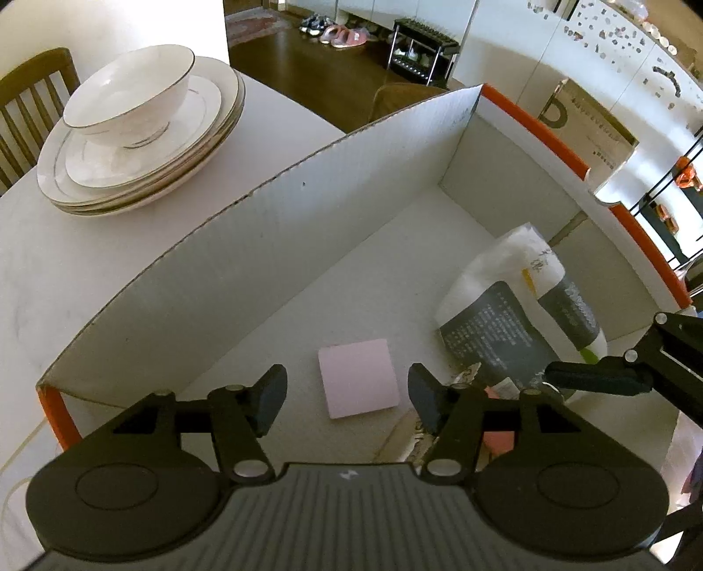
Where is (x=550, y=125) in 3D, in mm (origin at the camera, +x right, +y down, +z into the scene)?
(912, -749, 1136)

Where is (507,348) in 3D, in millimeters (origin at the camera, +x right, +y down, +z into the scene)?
(93, 33, 174)

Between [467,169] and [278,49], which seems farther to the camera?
[278,49]

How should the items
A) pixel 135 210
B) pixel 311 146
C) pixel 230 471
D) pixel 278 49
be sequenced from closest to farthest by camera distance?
pixel 230 471, pixel 135 210, pixel 311 146, pixel 278 49

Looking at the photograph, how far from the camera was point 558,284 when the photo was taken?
15.2 centimetres

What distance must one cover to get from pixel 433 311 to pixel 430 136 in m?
0.113

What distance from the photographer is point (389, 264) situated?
226 mm

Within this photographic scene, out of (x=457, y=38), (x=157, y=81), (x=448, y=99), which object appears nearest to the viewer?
(x=448, y=99)

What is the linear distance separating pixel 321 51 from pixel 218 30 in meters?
1.150

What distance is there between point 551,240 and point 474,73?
67.82 inches

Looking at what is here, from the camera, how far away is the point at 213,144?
21.0cm

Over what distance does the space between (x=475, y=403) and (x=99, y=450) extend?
101mm

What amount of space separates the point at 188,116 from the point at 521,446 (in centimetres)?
30.0

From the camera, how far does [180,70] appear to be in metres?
0.179

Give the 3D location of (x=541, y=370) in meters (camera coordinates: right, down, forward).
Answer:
(0.116, 0.047, 0.169)

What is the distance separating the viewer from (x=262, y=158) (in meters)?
0.257

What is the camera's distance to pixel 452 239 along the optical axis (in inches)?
9.48

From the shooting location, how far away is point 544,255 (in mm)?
151

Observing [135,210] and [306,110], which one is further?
[306,110]

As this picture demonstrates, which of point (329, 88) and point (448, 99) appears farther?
point (329, 88)

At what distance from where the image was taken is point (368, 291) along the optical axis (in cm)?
21.7

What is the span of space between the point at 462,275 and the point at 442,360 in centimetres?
5.9

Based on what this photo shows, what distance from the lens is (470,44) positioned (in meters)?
1.264
